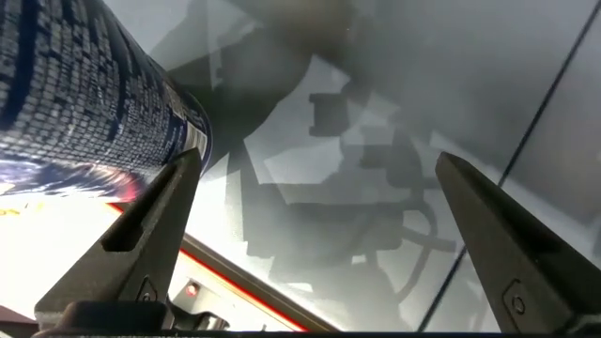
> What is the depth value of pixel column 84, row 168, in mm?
82
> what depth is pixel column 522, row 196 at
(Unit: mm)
198
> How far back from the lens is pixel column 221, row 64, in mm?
199
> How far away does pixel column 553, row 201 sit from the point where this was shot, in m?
0.199
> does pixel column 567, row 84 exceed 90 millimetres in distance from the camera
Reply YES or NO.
YES
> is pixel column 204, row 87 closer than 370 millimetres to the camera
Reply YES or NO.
YES
